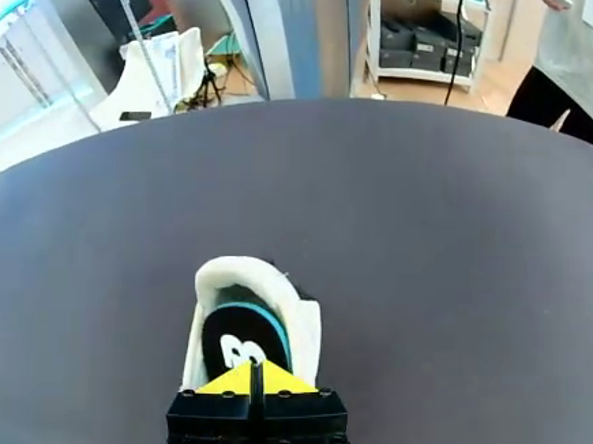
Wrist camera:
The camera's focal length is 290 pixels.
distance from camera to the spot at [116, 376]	22.3 cm
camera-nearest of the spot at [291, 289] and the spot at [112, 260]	the spot at [291, 289]
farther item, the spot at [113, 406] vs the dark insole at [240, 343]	the spot at [113, 406]
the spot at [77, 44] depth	107.0 cm
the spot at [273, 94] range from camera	77.8 cm
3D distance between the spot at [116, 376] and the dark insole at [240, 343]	18.2 cm
